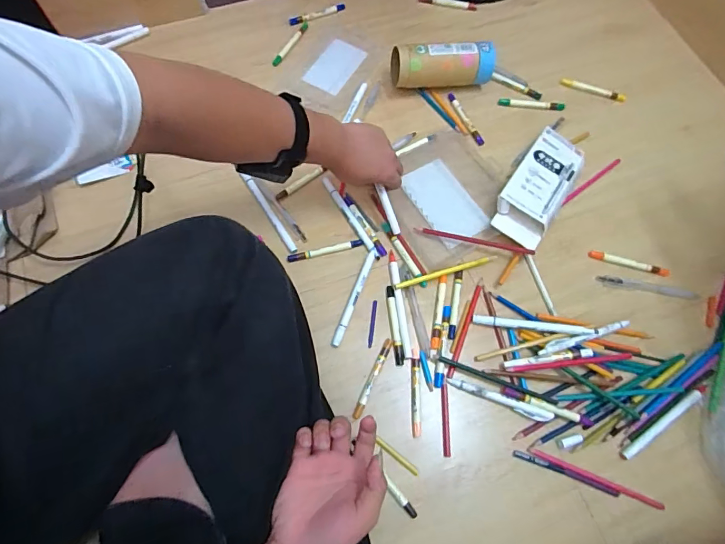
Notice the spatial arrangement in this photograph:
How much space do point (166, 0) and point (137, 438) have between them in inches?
27.77

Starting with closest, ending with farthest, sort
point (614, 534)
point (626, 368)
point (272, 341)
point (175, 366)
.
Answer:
point (175, 366), point (272, 341), point (614, 534), point (626, 368)

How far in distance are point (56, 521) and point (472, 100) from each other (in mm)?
778

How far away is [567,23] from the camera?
0.775m

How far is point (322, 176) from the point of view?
63.7cm

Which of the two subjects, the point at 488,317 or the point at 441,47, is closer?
the point at 488,317

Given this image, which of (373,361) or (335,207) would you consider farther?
(335,207)

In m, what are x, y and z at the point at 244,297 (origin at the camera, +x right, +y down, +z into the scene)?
(-0.115, 0.024, 0.396)

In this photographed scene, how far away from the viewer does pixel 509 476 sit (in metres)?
0.494

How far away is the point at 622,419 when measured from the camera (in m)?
0.521

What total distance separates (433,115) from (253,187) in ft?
1.028

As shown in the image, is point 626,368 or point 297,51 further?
point 297,51

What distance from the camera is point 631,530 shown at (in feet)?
1.578

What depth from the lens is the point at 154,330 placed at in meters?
0.361

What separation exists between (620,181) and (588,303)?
214mm

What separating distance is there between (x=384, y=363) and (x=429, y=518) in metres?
0.183

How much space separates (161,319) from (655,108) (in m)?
0.823

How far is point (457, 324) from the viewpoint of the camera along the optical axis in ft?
1.835

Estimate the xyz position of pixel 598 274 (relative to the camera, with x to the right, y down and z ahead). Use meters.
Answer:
(0.333, 0.004, 0.601)

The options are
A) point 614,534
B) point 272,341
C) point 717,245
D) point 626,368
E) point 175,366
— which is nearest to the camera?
point 175,366

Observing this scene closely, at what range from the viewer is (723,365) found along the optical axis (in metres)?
0.547

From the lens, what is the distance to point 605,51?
76.0cm

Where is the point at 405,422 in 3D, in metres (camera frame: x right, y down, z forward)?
(0.053, 0.189, 0.517)
